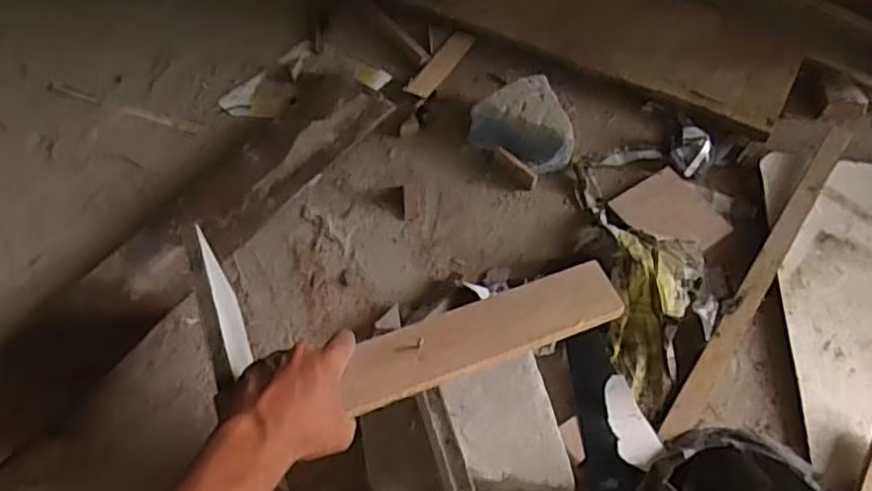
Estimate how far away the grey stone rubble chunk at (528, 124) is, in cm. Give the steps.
Edge pixels: (468, 135), (575, 135)
True size ≈ 15.2 cm
Size in pixels = 575 − 468 = 107 px
Focal length ≈ 650 px
Depth = focal length × true size / size in pixels = 650 × 15.2 / 107 = 92.3 cm
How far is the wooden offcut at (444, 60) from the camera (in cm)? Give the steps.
Edge pixels: (468, 34), (414, 95)
True size ≈ 13.0 cm
Size in pixels = √((468 − 414)² + (95 − 34)²) = 81 px
Depth = focal length × true size / size in pixels = 650 × 13.0 / 81 = 104.3 cm
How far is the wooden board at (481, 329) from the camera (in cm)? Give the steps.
Edge pixels: (341, 387), (611, 284)
True size ≈ 24.2 cm
Size in pixels = √((611 − 341)² + (387 − 284)²) = 289 px
Depth = focal length × true size / size in pixels = 650 × 24.2 / 289 = 54.4 cm
